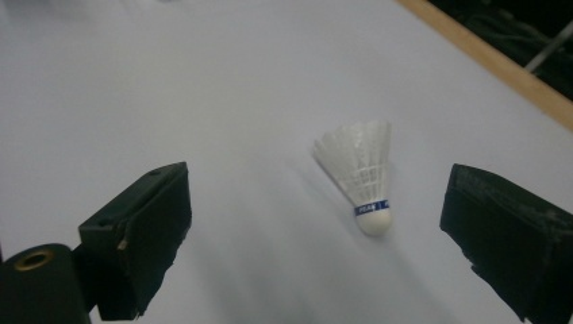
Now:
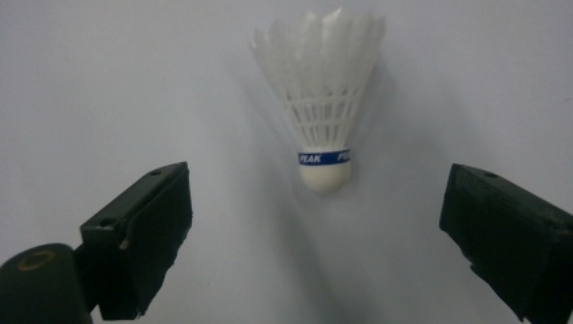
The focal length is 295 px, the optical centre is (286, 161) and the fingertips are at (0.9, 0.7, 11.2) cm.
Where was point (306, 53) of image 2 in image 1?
[361, 141]
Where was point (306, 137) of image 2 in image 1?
[360, 195]
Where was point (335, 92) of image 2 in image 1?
[377, 163]
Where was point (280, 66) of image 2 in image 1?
[343, 151]
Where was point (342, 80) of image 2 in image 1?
[381, 155]
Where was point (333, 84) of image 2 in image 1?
[375, 158]
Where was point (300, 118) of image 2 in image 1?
[358, 182]
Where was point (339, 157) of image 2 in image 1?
[384, 204]
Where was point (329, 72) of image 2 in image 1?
[373, 151]
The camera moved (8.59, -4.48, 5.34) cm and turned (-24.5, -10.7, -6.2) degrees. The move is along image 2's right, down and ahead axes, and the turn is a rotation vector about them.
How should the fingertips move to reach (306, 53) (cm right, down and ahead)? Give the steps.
Same point in image 1: (361, 141)
Lens distortion: small
Without the rotation = (361, 141) rotated by (24.5, 10.7, 6.2) degrees = (449, 8)
Shift in x = 449 - 306 = 143 px
Pixels from centre = 449 - 286 = 163 px
Depth = (focal length · move right - pixels from centre · move ahead) / shift = (295 · 8.59 - 163 · 5.34) / 143 = (2534.05 - 870.42) / 143 = 1663.63 / 143 = 11.6 cm
Right of the camera = (x - centre x) · depth / focal length = (306 - 286) · 11.6 / 295 = 0.8 cm
Down from the camera = (y - centre y) · depth / focal length = (53 - 161) · 11.6 / 295 = -4.2 cm
Offset = (right, down, depth) - fingertips = (0.8, -4.2, 11.6) - (0.9, 0.7, 11.2) = (-0.1, -4.9, 0.4) cm
Would the fingertips close on that exact spot? no
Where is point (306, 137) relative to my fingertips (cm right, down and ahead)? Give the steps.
Same point in image 1: (360, 195)
Lens distortion: small
Without the rotation = (360, 195) rotated by (24.5, 10.7, 6.2) degrees = (430, 76)
Shift in x = 430 - 306 = 124 px
Pixels from centre = 430 - 286 = 144 px
Depth = (focal length · move right - pixels from centre · move ahead) / shift = (295 · 8.59 - 144 · 5.34) / 124 = (2534.05 - 768.96) / 124 = 1765.09 / 124 = 14.2 cm
Right of the camera = (x - centre x) · depth / focal length = (306 - 286) · 14.2 / 295 = 1.0 cm
Down from the camera = (y - centre y) · depth / focal length = (137 - 161) · 14.2 / 295 = -1.2 cm
Offset = (right, down, depth) - fingertips = (1.0, -1.2, 14.2) - (0.9, 0.7, 11.2) = (0.1, -1.9, 3.0) cm
Would the fingertips close on that exact spot? no
